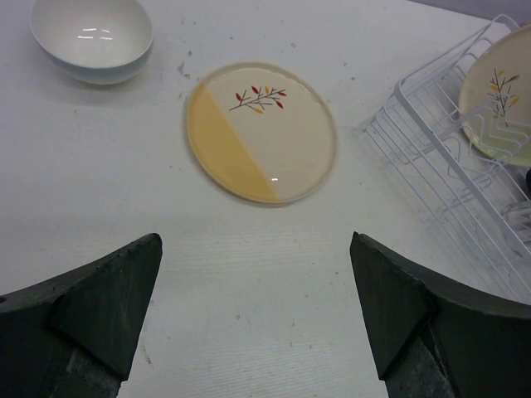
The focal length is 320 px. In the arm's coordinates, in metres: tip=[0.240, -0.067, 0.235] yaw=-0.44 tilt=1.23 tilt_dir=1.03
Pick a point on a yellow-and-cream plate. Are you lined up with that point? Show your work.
Yellow-and-cream plate: at (261, 131)
Going straight down, the gripper lands at: (200, 296)
Gap right in the picture ≈ 0.060 m
Gap up in the picture ≈ 0.210 m
Picture right, in the arm's axes = (cos(yaw), sin(yaw)) = (cos(-0.44), sin(-0.44)) = (0.905, -0.426)
Picture up, in the arm's axes = (-sin(yaw), cos(yaw)) = (0.426, 0.905)
Move = gap right * picture right + gap up * picture up = 0.060 * (0.905, -0.426) + 0.210 * (0.426, 0.905) = (0.144, 0.164) m
Target = tip + move = (0.240, -0.067) + (0.144, 0.164) = (0.384, 0.097) m
Distance to move = sqrt(0.144^2 + 0.164^2) = 0.218 m
Lined up (within 0.02 m)? 0.218 >= 0.02, so no
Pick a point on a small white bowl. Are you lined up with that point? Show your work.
Small white bowl: at (91, 37)
Going straight down, the gripper lands at: (200, 296)
Gap right in the picture ≈ -0.156 m
Gap up in the picture ≈ 0.292 m
Picture right, in the arm's axes = (cos(yaw), sin(yaw)) = (cos(-0.44), sin(-0.44)) = (0.905, -0.426)
Picture up, in the arm's axes = (-sin(yaw), cos(yaw)) = (0.426, 0.905)
Move = gap right * picture right + gap up * picture up = -0.156 * (0.905, -0.426) + 0.292 * (0.426, 0.905) = (-0.017, 0.331) m
Target = tip + move = (0.240, -0.067) + (-0.017, 0.331) = (0.223, 0.264) m
Distance to move = sqrt((-0.017)^2 + 0.331^2) = 0.331 m
Lined up (within 0.02 m)? 0.331 >= 0.02, so no
